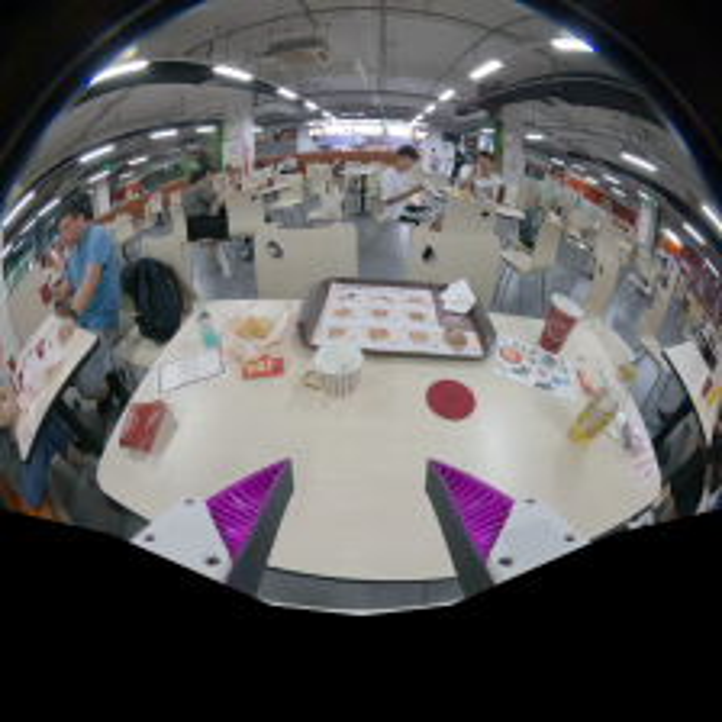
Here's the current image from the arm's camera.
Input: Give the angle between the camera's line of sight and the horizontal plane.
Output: 44 degrees
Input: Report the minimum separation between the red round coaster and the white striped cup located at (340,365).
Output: 11.8 cm
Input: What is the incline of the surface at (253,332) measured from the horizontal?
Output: 10 degrees
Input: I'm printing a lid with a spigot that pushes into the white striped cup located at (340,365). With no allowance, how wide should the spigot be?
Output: 7.2 cm
